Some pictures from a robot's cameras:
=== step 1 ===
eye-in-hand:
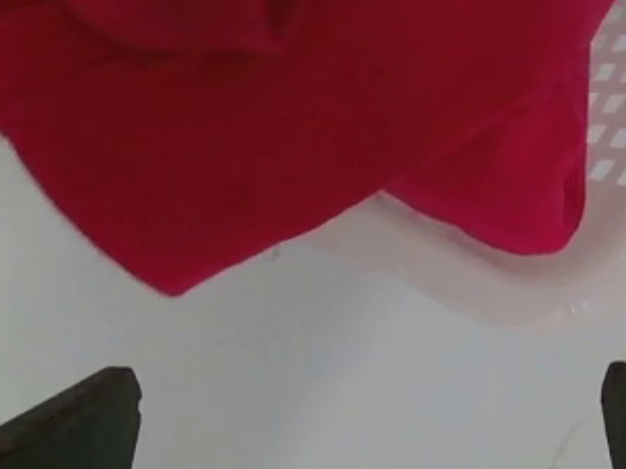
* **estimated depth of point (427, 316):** 11.6 inches
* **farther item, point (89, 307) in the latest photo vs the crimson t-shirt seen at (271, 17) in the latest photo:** Point (89, 307) in the latest photo
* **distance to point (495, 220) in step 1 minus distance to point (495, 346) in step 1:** -4.1 inches
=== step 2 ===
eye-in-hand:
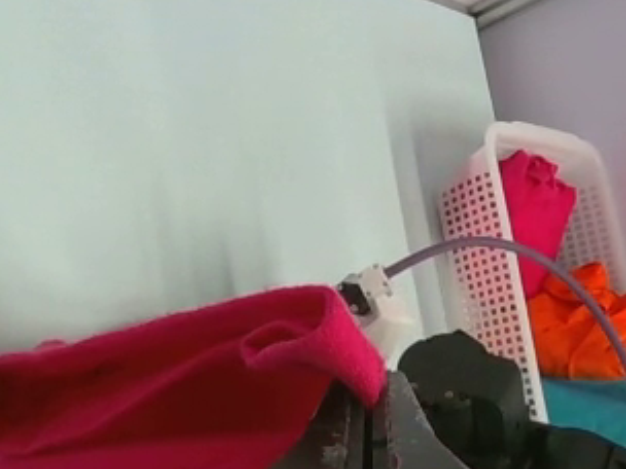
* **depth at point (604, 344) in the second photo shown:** 31.6 inches
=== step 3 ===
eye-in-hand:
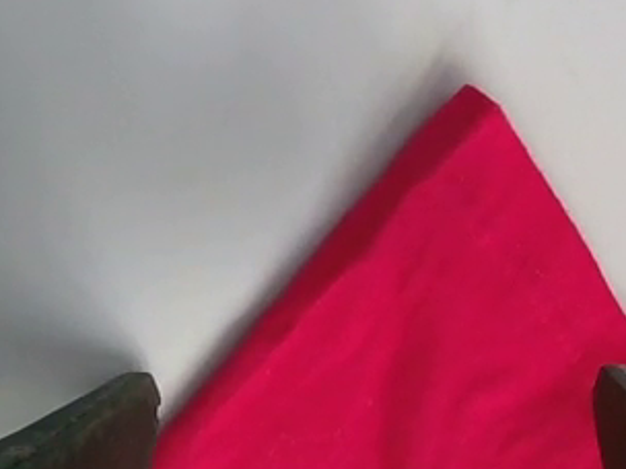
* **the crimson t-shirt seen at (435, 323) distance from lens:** 7.1 inches
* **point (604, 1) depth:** 6.9 inches
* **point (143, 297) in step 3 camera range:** 5.8 inches
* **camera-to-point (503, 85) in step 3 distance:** 6.7 inches
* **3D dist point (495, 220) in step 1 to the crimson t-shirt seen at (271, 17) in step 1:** 2.8 inches
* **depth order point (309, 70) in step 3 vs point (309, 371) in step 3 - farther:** Point (309, 371) in step 3
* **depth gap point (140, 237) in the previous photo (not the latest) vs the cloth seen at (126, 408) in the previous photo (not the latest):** 16.6 inches
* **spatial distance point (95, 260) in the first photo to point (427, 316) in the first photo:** 4.7 inches
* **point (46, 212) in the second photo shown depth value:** 22.1 inches
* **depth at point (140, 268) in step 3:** 5.7 inches
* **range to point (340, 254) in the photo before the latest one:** 29.8 inches
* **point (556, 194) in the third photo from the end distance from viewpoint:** 7.5 inches
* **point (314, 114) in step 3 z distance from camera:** 5.9 inches
